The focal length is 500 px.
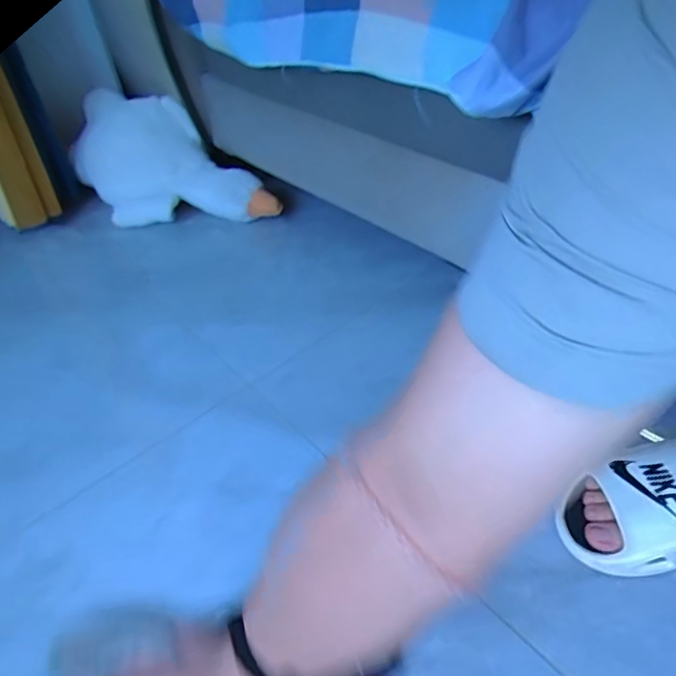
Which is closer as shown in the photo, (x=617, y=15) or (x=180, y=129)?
(x=617, y=15)

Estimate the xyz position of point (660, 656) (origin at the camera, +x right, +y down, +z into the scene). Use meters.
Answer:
(0.299, 0.295, 0.464)

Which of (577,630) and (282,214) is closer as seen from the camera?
(577,630)

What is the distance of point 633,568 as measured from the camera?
49.8cm

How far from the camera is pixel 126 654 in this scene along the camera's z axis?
457mm

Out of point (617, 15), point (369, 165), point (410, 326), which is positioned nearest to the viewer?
point (617, 15)

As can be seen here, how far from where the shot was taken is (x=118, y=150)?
106.5 centimetres

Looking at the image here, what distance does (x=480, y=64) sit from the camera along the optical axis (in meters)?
0.497

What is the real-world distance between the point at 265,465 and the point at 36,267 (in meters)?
0.728

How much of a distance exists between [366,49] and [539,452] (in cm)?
58.1

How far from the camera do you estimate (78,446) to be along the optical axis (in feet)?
2.116

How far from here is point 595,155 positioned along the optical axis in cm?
16.9

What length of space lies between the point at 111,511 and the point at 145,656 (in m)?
0.184

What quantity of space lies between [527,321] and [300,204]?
93.4 cm

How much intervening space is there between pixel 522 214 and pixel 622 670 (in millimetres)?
479

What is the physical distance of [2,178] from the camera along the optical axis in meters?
0.939

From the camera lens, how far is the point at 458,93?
0.491 meters

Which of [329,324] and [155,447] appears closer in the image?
[155,447]

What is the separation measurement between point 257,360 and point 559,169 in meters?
0.632

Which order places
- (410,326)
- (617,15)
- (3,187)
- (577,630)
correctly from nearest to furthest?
(617,15) → (577,630) → (410,326) → (3,187)

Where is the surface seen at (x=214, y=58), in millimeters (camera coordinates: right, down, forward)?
(-211, -477, 854)

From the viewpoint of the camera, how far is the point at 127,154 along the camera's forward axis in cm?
106.2

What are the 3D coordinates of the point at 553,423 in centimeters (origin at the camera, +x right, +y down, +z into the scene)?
(8.5, 3.4, 19.8)
